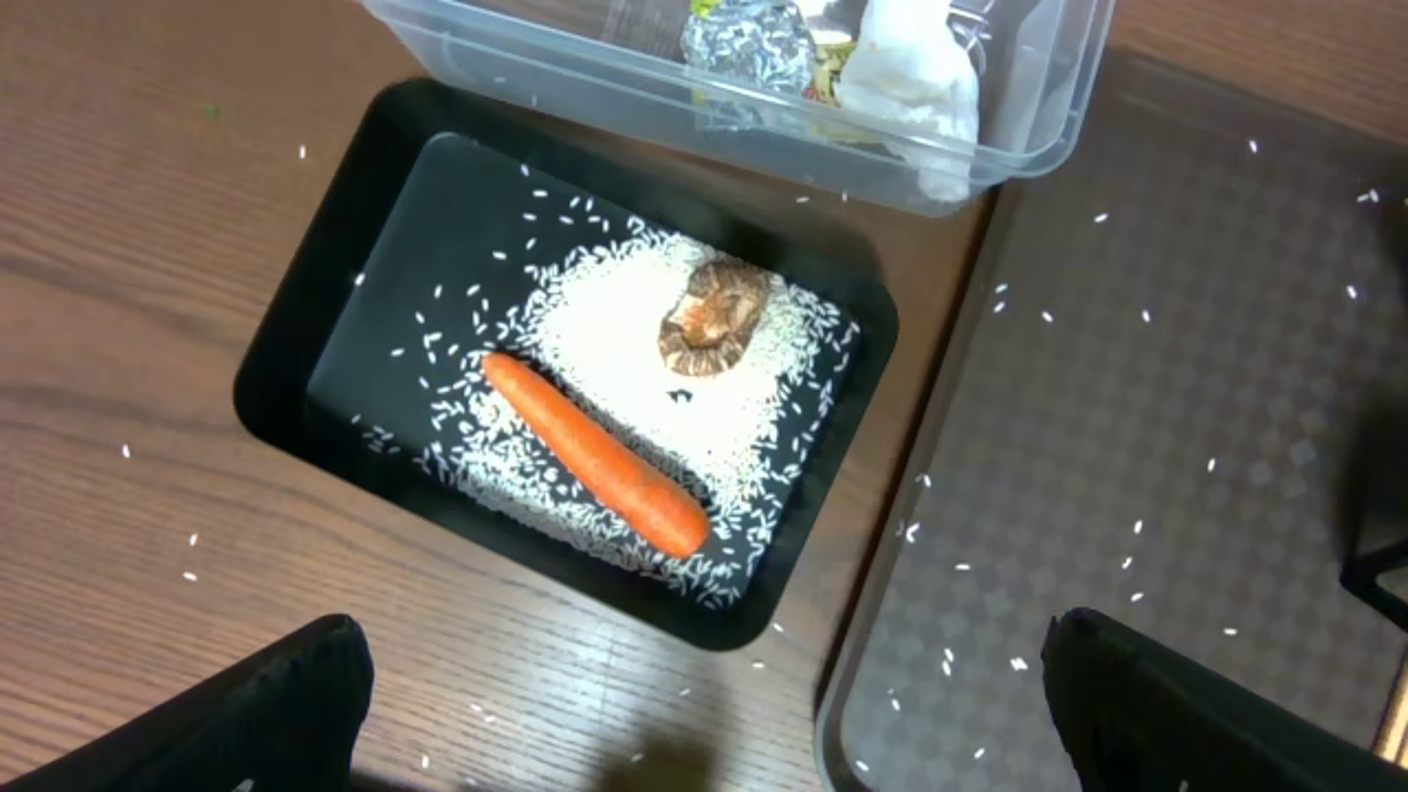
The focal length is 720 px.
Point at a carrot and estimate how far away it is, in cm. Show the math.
Pixel: (628, 485)
Endpoints: (482, 360), (701, 545)
Size in pixels = √((701 − 482)² + (545 − 360)²) = 287 px
Physical size ≈ 13.9 cm
Depth = focal length × physical size / size in pixels = 720 × 13.9 / 287 = 34.9 cm
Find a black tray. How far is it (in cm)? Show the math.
Pixel: (423, 111)
Endpoints: (305, 236), (832, 475)
Size in pixels = √((832 − 305)² + (475 − 236)²) = 579 px
Physical size ≈ 28.3 cm
Depth = focal length × physical size / size in pixels = 720 × 28.3 / 579 = 35.2 cm
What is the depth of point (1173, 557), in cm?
35.8
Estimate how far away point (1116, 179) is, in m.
0.369
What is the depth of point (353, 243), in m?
0.359
